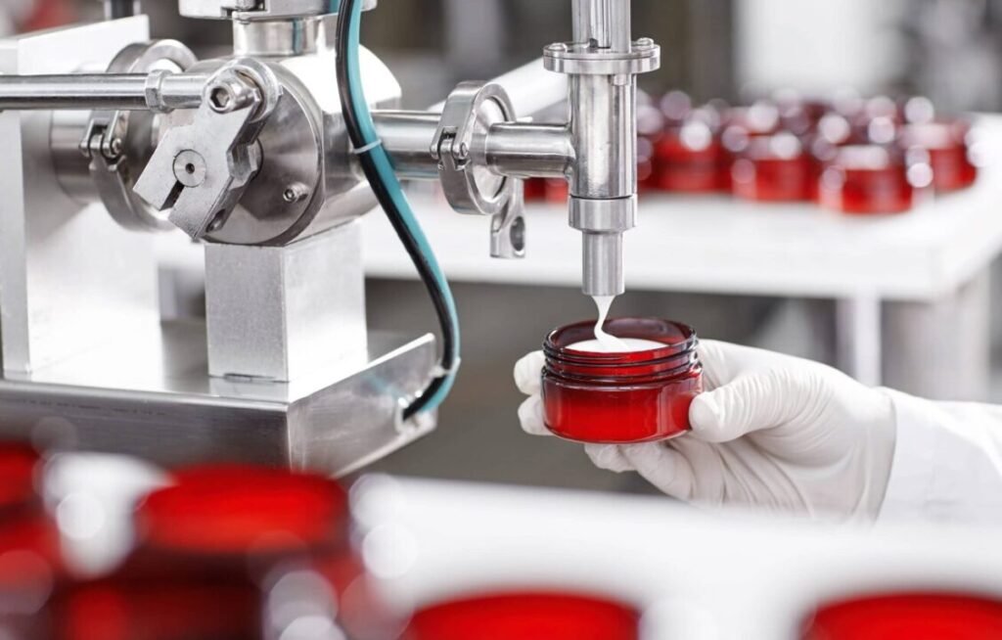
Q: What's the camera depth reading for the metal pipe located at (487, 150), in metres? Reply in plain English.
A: 0.892 meters, roughly.
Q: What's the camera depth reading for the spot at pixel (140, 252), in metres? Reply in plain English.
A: 1.040 meters, roughly.
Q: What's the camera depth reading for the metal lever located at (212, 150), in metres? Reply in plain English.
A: 0.879 meters, roughly.
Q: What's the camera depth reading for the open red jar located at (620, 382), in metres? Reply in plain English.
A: 0.903 meters, roughly.
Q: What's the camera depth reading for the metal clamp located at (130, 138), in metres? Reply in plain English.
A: 0.952 meters, roughly.
